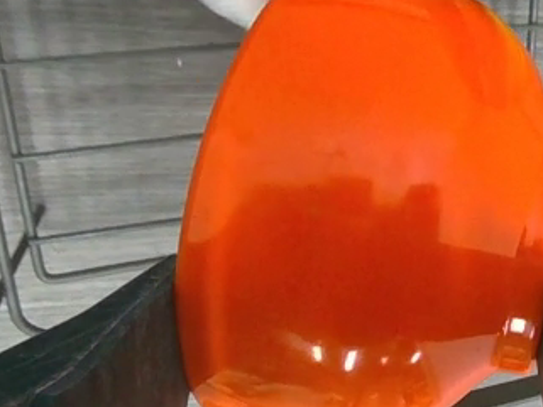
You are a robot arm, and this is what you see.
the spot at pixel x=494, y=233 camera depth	12cm
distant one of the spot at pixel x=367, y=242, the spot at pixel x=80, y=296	the spot at pixel x=80, y=296
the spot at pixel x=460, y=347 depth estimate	13cm
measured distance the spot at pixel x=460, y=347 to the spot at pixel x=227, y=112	6cm
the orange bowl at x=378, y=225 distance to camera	12cm
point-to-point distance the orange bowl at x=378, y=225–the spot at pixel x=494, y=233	2cm
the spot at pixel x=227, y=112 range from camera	13cm
